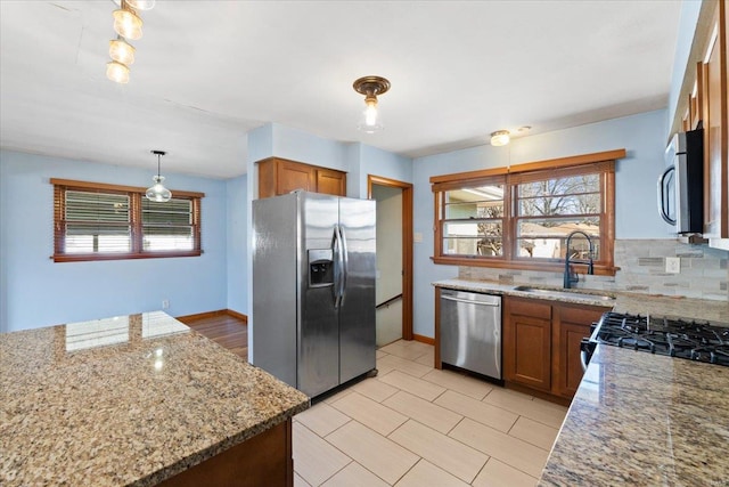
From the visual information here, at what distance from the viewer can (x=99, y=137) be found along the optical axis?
3.28m

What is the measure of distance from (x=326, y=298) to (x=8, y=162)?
4200mm

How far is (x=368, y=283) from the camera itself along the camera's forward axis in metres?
3.08

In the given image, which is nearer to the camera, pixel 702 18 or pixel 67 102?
pixel 702 18

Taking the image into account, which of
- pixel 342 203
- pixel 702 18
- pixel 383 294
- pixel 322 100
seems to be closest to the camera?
pixel 702 18

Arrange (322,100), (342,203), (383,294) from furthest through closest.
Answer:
(383,294)
(342,203)
(322,100)

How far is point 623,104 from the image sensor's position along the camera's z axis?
97.1 inches

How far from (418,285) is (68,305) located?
177 inches

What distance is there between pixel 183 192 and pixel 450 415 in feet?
16.0

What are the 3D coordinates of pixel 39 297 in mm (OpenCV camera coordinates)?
(-3992, 657, 3936)

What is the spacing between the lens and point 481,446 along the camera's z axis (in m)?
2.08

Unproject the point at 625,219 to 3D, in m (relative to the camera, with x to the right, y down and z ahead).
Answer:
(2.21, -0.20, 2.71)

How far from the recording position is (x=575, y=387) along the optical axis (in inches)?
98.1

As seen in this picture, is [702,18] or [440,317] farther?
[440,317]

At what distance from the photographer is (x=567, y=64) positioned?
1.93 metres

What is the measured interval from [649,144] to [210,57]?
3.30m

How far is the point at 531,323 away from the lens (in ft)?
8.74

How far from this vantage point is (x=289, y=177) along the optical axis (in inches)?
118

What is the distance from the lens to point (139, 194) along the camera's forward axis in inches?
185

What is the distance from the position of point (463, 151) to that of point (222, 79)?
8.53ft

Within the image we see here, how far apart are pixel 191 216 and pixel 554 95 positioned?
5.20 meters

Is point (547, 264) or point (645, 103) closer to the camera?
point (645, 103)

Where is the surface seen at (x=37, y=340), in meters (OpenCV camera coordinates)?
(-1.45, 0.43, 1.42)
